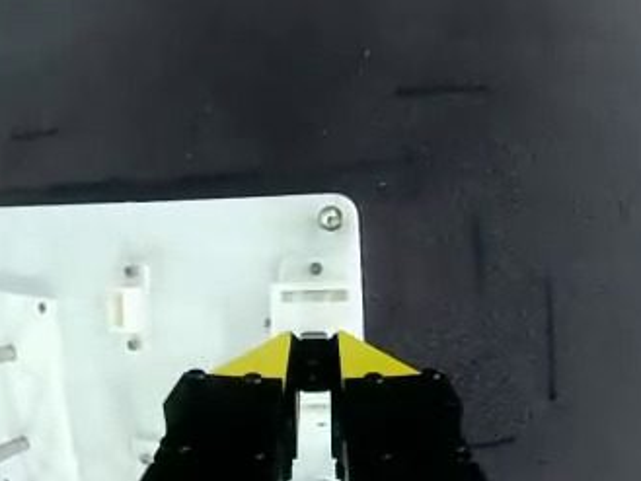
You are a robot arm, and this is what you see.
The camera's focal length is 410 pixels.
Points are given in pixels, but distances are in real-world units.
- Checking: how far is the spot at pixel (182,267) from the spot at pixel (186,246)?
- ~0.9 cm.
- Find the distance between the spot at pixel (186,246) and the camera.
- ~16.3 cm.
- the depth at the spot at pixel (466,250)?
- ~16.4 cm.
- Give me the direct distance from the spot at pixel (384,277) to the spot at pixel (466,250).
- ~3.6 cm.
- Please compute the straight-line distance between the spot at pixel (312,318) and the spot at pixel (281,90).
- ~10.1 cm.
- does the spot at pixel (182,267) exceed 30 cm in distance from the camera
- No.
- What's the depth to the spot at pixel (384,277)?
- ~16.6 cm.
- What's the distance to the spot at pixel (30,147) from the camera position?
- ~18.2 cm.
